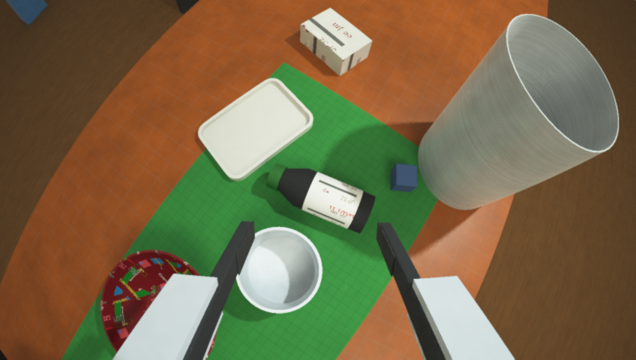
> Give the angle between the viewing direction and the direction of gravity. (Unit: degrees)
17
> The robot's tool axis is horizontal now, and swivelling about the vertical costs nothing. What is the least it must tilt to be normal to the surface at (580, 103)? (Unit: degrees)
0
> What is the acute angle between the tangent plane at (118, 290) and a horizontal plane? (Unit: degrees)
59
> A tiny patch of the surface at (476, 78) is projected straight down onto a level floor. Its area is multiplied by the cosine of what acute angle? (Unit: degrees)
90
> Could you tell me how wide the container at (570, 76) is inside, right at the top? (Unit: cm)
13
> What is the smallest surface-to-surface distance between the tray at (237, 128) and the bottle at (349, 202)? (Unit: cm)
2
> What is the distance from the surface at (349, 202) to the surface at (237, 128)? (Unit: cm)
18
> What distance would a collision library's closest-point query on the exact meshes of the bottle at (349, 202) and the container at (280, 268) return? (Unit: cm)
3
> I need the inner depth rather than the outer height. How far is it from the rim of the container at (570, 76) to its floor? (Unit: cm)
22
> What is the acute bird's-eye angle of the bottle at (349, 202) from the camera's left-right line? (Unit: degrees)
23
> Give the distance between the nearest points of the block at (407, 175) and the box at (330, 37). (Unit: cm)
15
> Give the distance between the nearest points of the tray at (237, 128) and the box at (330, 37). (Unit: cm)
7
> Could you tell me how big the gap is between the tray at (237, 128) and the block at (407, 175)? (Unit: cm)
12
